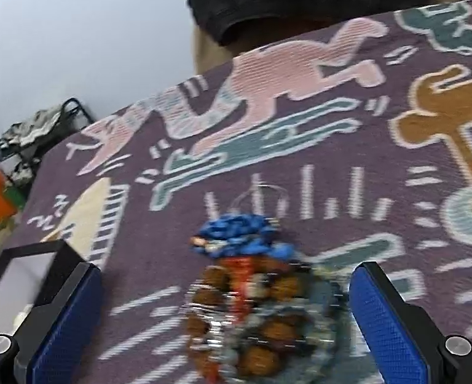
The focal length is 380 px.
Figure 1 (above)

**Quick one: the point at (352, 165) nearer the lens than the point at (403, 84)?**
yes

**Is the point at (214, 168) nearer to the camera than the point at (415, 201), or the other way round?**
the point at (415, 201)

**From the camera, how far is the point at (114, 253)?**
36 centimeters

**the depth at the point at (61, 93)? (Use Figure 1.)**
184 centimeters

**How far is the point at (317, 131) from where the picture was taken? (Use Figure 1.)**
36 centimeters

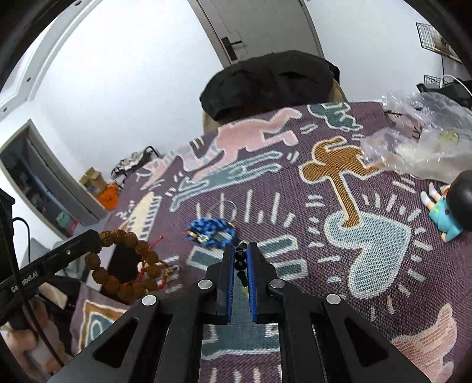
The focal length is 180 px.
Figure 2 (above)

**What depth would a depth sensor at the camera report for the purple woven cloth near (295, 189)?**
26 centimeters

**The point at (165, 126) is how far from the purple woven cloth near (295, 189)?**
174 centimeters

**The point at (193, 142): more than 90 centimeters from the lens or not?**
no

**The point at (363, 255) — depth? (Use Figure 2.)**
16 centimeters

